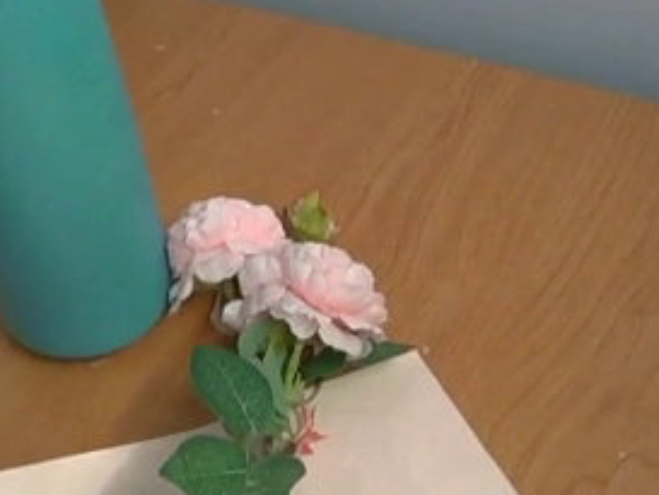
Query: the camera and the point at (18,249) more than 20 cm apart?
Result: yes
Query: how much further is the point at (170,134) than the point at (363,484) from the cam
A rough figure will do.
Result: about 20 cm
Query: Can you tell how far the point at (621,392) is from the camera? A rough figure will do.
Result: about 48 cm
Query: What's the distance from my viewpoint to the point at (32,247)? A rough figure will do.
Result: about 43 cm
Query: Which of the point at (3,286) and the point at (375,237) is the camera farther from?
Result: the point at (375,237)
